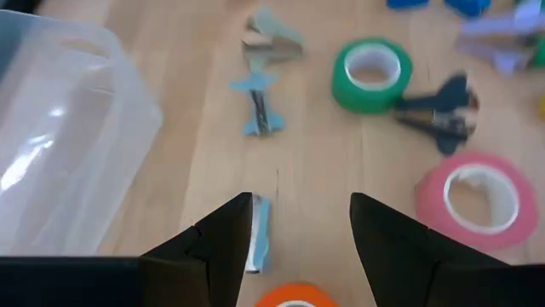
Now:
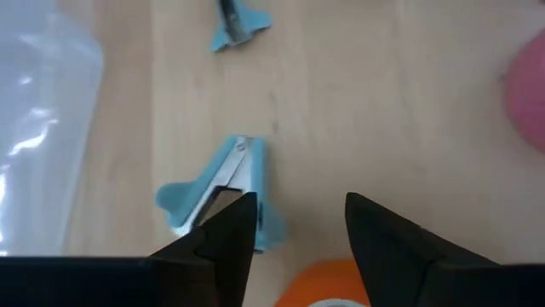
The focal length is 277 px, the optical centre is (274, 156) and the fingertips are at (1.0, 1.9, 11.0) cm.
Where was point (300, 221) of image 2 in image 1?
[286, 256]
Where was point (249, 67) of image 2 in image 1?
[267, 150]
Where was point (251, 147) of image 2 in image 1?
[261, 204]
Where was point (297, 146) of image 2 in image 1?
[290, 208]
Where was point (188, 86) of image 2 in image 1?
[222, 153]
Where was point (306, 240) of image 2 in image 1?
[289, 270]
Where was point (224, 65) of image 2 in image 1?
[250, 145]
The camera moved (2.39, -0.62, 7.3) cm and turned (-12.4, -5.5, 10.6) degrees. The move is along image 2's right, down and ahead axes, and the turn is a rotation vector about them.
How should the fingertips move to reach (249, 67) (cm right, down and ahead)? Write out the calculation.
Same point in image 1: (267, 150)
Lens distortion: small
With the camera's turn undone = (267, 150) rotated by (12.4, 5.5, -10.6) degrees = (287, 88)
Shift in x = 287 − 249 = 38 px
Pixels from centre = 287 − 274 = 13 px
Depth = (focal length × move right − pixels from centre × move ahead) ÷ shift = (277 × 2.39 − 13 × 7.3) ÷ 38 = (662.03 − 94.9) ÷ 38 = 567.13 ÷ 38 = 14.9 cm
Right of the camera = (x − centre x) × depth ÷ focal length = (249 − 274) × 14.9 ÷ 277 = -1.3 cm
Down from the camera = (y − centre y) × depth ÷ focal length = (67 − 156) × 14.9 ÷ 277 = -4.8 cm
Offset = (right, down, depth) − fingertips = (-1.3, -4.8, 14.9) − (1.0, 1.9, 11.0) = (-2.3, -6.7, 3.9) cm
Between the fingers? no
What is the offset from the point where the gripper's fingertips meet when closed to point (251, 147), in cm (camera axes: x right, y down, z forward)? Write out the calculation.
Same point in image 1: (261, 204)
Lens distortion: small
With the camera's turn undone = (261, 204) rotated by (12.4, 5.5, -10.6) degrees = (291, 143)
Shift in x = 291 − 251 = 40 px
Pixels from centre = 291 − 274 = 17 px
Depth = (focal length × move right − pixels from centre × move ahead) ÷ shift = (277 × 2.39 − 17 × 7.3) ÷ 40 = (662.03 − 124.1) ÷ 40 = 537.93 ÷ 40 = 13.4 cm
Right of the camera = (x − centre x) × depth ÷ focal length = (251 − 274) × 13.4 ÷ 277 = -1.1 cm
Down from the camera = (y − centre y) × depth ÷ focal length = (147 − 156) × 13.4 ÷ 277 = -0.4 cm
Offset = (right, down, depth) − fingertips = (-1.1, -0.4, 13.4) − (1.0, 1.9, 11.0) = (-2.1, -2.3, 2.4) cm
Between the fingers? no
